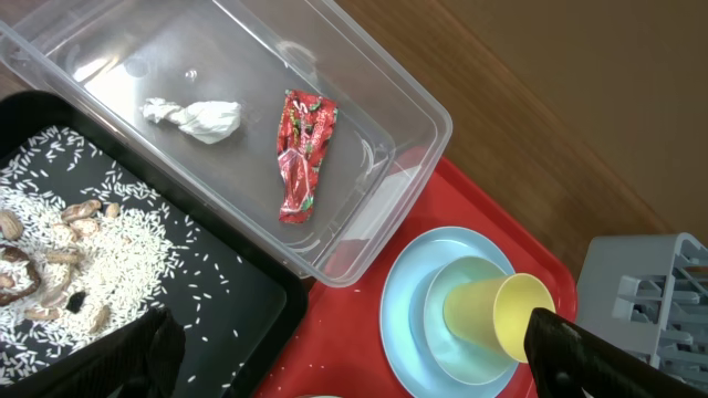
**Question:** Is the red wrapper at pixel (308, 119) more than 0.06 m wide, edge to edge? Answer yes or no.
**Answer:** no

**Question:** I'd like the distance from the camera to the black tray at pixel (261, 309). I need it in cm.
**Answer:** That's 31.9 cm.

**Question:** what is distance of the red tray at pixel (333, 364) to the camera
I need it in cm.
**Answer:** That's 33.3 cm.

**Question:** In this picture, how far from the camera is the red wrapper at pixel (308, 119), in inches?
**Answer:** Approximately 14.1 in.

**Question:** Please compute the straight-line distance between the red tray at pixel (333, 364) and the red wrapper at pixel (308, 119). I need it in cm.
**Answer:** Close to 23.6 cm.

